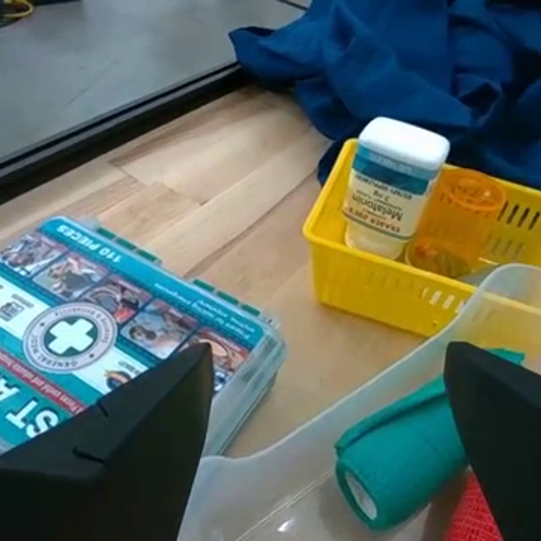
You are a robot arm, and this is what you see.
Q1. distance from fingertips to the orange bottle near column 465, row 212, in inches?
A1. approx 8.5in

Q2. Teleop here — fingers closer to the small yellow basket near column 404, row 293 or the white bottle near column 392, row 187?
A2. The small yellow basket sits closer.

Q3. From the wrist camera view, is the green roll near column 397, row 442 on the gripper's left side? (yes/no)
A3. no

